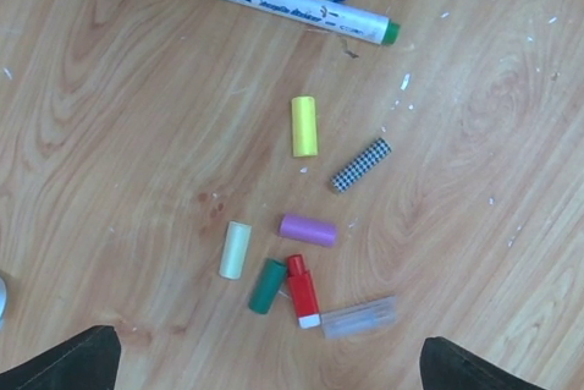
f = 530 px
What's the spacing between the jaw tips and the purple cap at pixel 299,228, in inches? 5.7 in.
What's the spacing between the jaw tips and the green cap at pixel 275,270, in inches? 5.6 in.
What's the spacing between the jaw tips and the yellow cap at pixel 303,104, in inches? 6.6 in.
